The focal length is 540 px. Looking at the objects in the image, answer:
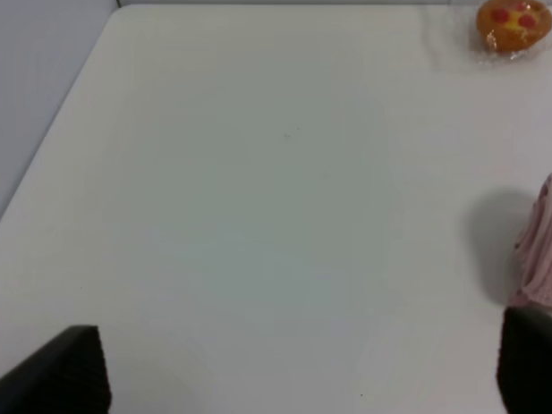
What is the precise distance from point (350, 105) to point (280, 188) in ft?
0.387

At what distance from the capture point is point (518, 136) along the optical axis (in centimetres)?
46.9

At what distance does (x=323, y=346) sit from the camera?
0.355 m

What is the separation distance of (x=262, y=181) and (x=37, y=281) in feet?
0.606

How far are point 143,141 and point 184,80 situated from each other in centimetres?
9.0

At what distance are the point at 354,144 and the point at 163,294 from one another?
0.682ft

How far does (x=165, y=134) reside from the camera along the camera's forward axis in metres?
0.486

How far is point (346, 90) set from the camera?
1.693 ft

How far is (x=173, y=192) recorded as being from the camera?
443 mm

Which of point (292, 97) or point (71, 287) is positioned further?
point (292, 97)

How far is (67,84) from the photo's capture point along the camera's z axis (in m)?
0.533

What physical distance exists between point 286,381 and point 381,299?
8.8 centimetres

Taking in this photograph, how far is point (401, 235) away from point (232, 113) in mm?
196

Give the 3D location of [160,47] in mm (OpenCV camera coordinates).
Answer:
(-120, -165, 569)

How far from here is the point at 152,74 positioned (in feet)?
1.775

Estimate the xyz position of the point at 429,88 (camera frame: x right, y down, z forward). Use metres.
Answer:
(0.144, -0.112, 0.512)

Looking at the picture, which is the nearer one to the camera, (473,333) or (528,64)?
(473,333)

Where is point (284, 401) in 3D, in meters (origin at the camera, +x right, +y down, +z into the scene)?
(0.005, 0.119, 0.333)

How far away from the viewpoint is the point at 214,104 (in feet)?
1.676

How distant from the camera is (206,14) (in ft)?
1.981

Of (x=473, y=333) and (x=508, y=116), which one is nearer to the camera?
(x=473, y=333)
